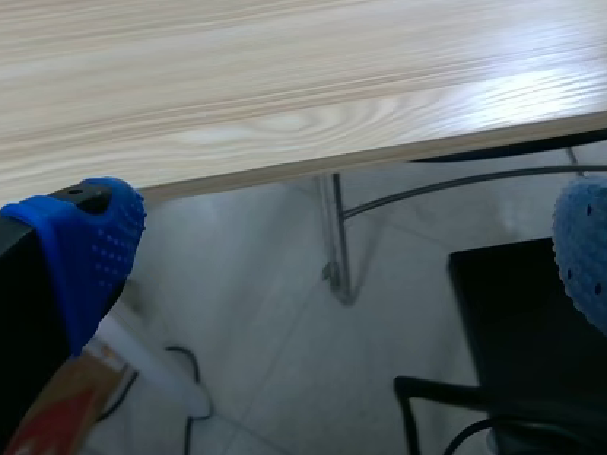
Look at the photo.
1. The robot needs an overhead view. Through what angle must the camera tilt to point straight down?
about 30°
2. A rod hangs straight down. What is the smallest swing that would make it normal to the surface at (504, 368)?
about 12°
